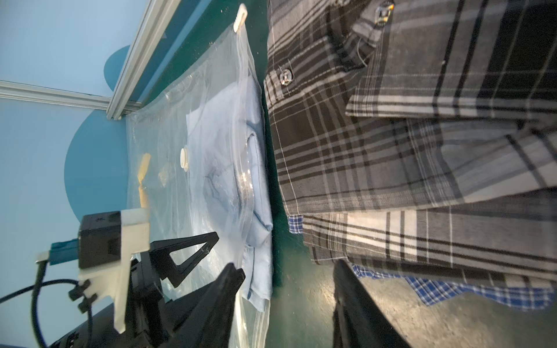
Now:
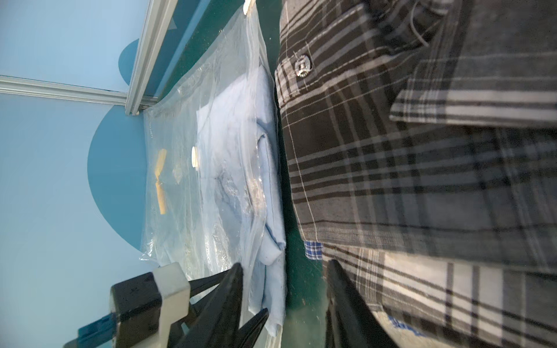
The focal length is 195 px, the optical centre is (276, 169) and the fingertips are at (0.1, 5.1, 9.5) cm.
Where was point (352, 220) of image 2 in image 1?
[324, 192]
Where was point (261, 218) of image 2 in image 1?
[250, 206]
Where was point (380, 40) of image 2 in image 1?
[338, 62]
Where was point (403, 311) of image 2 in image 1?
[361, 255]
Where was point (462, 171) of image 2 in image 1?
[389, 147]
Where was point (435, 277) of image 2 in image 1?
[379, 225]
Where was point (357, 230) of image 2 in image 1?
[328, 199]
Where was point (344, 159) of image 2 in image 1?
[317, 147]
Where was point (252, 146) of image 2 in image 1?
[242, 144]
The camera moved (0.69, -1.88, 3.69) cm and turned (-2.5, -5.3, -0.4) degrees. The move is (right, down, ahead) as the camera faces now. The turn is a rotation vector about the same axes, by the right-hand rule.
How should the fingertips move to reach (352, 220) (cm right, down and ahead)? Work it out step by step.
Match in image 1: (324, 192)
Lens distortion: small
Corrected for the turn = (324, 192) rotated by (2.5, 5.3, 0.4) degrees = (343, 184)
Parallax in y = 184 - 220 = -36 px
Pixels from centre = 184 - 169 = 15 px
Depth = (focal length * move down - pixels from centre * move ahead) / parallax = (195 * (-1.88) - 15 * 3.69) / (-36) = (-366.6 - 55.35) / (-36) = -421.95 / (-36) = 11.7 cm
Right of the camera ≈ 4.6 cm
Down from the camera ≈ 2.9 cm
Offset = (right, down, depth) - fingertips = (4.6, 2.9, 11.7) - (0.1, 5.1, 9.5) = (4.5, -2.2, 2.2) cm
Between the fingers? no
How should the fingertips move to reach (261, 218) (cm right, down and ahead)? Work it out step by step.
Match in image 1: (250, 206)
Lens distortion: small
Corrected for the turn = (250, 206) rotated by (2.5, 5.3, 0.4) degrees = (268, 197)
Parallax in y = 197 - 218 = -21 px
Pixels from centre = 197 - 169 = 28 px
Depth = (focal length * move down - pixels from centre * move ahead) / parallax = (195 * (-1.88) - 28 * 3.69) / (-21) = (-366.6 - 103.32) / (-21) = -469.92 / (-21) = 22.4 cm
Right of the camera ≈ -1.7 cm
Down from the camera ≈ 5.2 cm
Offset = (right, down, depth) - fingertips = (-1.7, 5.2, 22.4) - (0.1, 5.1, 9.5) = (-1.8, 0.1, 12.9) cm
Between the fingers? no
